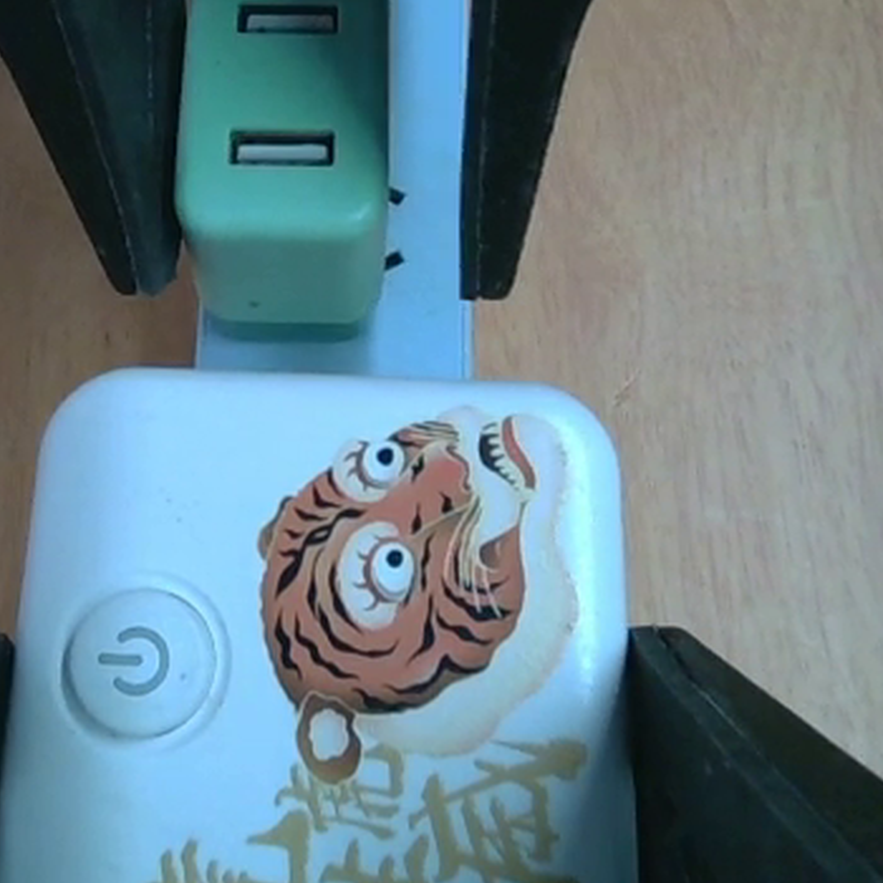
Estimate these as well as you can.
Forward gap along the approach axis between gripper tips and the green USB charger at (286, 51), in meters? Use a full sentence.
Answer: Depth-wise, along the approach, the green USB charger at (286, 51) lies in front of the fingers by 0.050m.
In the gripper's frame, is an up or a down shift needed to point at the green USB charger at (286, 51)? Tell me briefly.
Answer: Go up.
